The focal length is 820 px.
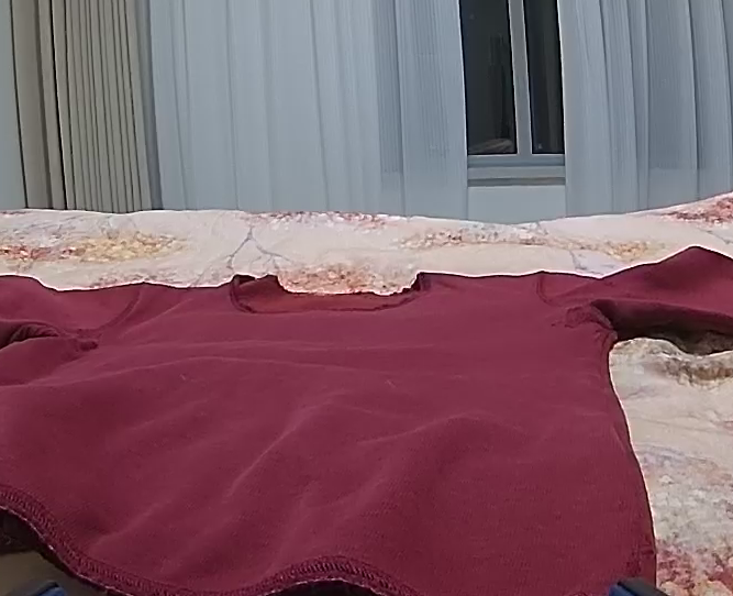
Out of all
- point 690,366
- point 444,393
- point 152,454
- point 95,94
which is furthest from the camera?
point 95,94

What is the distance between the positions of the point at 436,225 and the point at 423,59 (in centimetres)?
210.6

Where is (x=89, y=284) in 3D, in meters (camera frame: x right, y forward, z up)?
(-0.261, 0.750, 0.016)

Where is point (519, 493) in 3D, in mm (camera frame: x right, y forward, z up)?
(52, 268, -65)

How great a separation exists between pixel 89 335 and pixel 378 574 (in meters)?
0.462

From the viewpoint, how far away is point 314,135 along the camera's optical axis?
296.1 centimetres

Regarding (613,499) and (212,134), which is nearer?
(613,499)

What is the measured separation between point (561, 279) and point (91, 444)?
457 mm

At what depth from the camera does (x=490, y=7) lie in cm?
354.2

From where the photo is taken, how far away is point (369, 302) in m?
0.690

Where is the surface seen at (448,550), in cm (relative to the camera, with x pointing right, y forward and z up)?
(2.5, 23.3, -7.3)

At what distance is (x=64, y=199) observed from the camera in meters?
2.988

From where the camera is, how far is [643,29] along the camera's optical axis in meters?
2.797

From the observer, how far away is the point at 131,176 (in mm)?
2980

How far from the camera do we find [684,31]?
9.132ft

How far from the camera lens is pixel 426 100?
2.914 metres

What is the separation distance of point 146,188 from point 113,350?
253.3 cm

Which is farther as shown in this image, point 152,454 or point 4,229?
point 4,229

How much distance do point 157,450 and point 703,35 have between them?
299.7cm

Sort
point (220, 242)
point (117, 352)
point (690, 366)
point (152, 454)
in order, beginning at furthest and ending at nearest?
1. point (220, 242)
2. point (117, 352)
3. point (690, 366)
4. point (152, 454)

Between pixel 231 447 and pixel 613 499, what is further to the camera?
pixel 231 447

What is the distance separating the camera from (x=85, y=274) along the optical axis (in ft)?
2.592

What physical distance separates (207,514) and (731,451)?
0.227 meters
